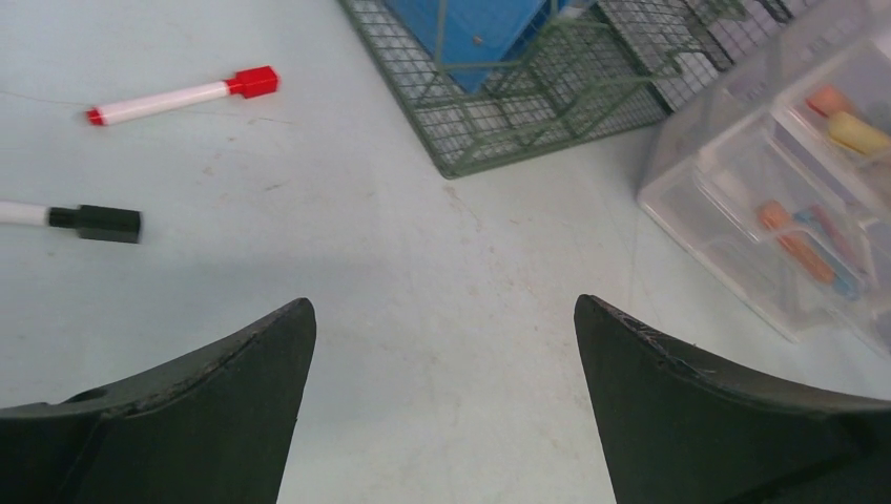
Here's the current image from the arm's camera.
Checking alignment with the orange highlighter near [774, 217]: does the arm go left or right? Return JSON. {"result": "right"}
Should you shift left or right to be lined up with the red-capped marker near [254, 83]? Return JSON. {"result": "left"}
If the gripper moves 3 inches in the direction it points, is it still short of the red-capped marker, or not? Return JSON. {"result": true}
tcp to the orange highlighter near [774, 217] along the approach axis, how far
I need it in inches. Return JSON. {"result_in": 7.2}
